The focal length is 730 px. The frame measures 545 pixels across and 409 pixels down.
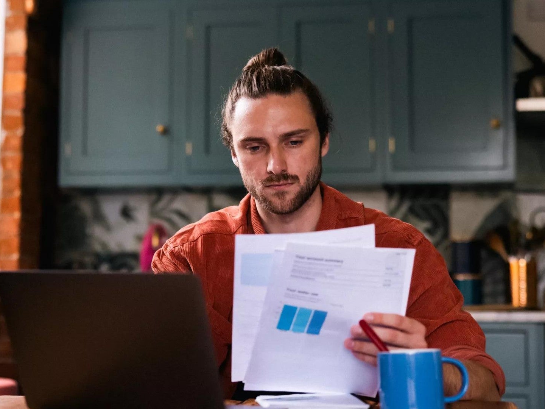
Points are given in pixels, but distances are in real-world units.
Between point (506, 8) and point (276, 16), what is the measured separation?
39.7 inches

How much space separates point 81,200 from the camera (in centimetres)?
369

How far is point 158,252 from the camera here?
160cm

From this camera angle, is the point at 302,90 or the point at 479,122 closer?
the point at 302,90

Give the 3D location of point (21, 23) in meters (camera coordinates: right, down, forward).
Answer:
(-1.13, -0.81, 3.25)

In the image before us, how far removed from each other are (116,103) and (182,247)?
198 centimetres

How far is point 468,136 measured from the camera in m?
3.16

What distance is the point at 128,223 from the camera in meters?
3.67

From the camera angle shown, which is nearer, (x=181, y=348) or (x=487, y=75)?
(x=181, y=348)

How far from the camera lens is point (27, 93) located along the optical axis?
10.7ft

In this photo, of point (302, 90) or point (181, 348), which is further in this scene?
point (302, 90)

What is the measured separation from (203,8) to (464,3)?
3.85 ft

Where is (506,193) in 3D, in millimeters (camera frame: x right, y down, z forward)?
(1108, -53, 3459)

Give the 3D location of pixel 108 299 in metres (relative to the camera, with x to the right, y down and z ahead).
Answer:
(-0.20, 0.12, 0.89)

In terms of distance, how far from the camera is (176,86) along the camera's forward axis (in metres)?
3.34

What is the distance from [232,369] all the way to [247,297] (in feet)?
0.37

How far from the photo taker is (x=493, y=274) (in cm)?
342

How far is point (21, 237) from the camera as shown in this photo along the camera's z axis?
322 centimetres

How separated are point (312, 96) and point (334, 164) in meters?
1.63

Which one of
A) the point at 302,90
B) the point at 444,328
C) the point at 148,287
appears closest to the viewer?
the point at 148,287

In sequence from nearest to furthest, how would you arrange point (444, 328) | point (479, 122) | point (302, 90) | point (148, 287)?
point (148, 287)
point (444, 328)
point (302, 90)
point (479, 122)

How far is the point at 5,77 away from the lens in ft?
10.7

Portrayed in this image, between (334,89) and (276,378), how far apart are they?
7.58ft
